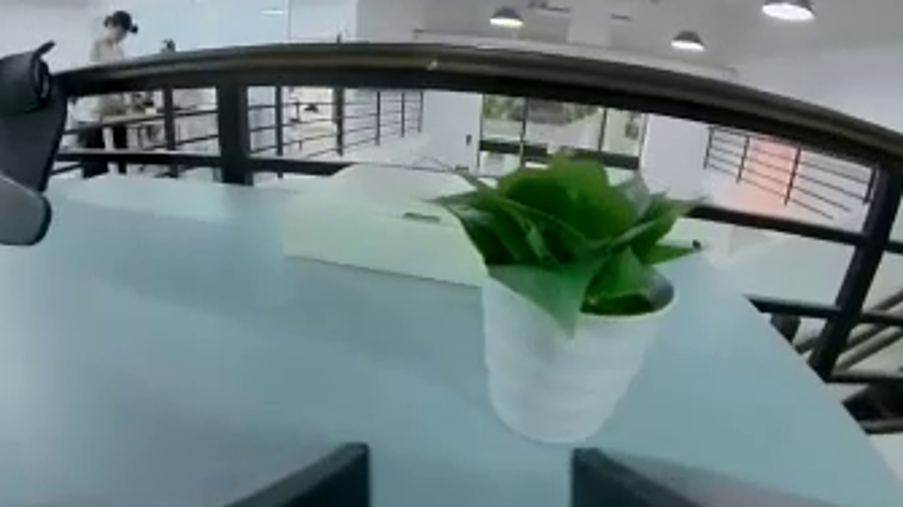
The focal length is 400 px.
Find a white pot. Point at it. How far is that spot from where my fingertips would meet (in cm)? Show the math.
Where the fingertips would meet: at (444, 447), depth: about 10.7 cm
White pot: at (564, 360), depth: about 19.9 cm
Forward = object depth - fingertip depth = 19.9 - 10.7 = 9.2 cm
Right of the fingertips: about 5.5 cm
Down from the fingertips: about -0.1 cm
Straight-line distance = sqrt(forward^2 + right^2 + down^2) = sqrt(9.2^2 + 5.5^2 + (-0.1)^2) = 10.7 cm
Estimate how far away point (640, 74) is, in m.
0.617
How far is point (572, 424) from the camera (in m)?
0.218
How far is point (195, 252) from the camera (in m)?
0.413
